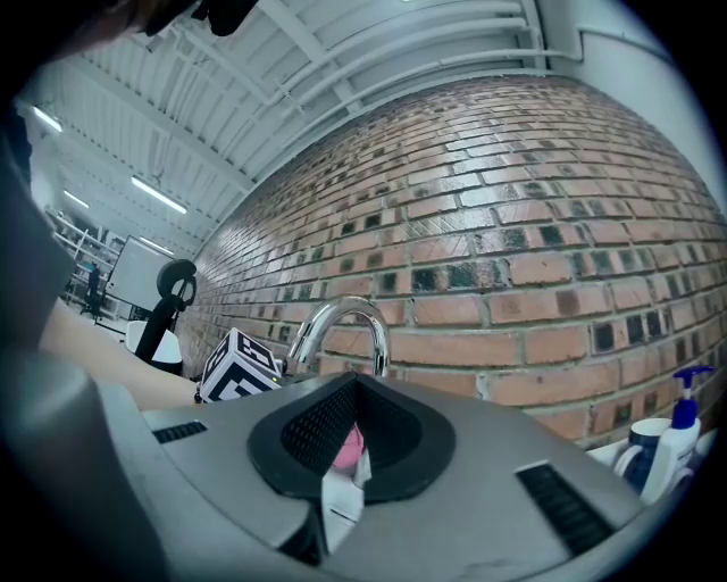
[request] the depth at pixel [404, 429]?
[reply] 6.0 cm
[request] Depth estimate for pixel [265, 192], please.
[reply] 118.0 cm
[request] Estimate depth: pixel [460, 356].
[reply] 23.3 cm
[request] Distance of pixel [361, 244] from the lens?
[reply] 41.9 cm
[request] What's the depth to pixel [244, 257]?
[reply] 84.4 cm
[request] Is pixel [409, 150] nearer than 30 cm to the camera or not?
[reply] nope
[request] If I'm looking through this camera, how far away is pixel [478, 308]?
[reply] 24.3 cm
